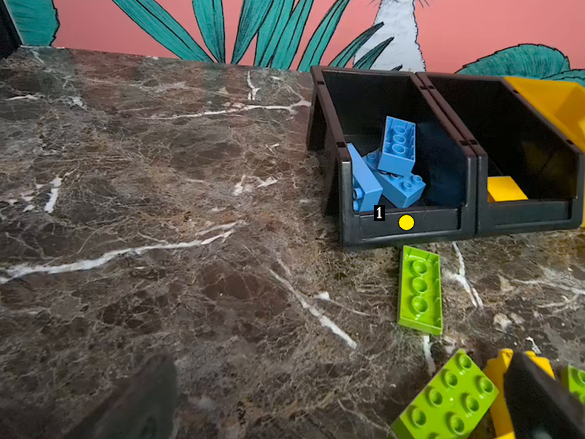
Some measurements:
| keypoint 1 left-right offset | Right by 2.4 in |
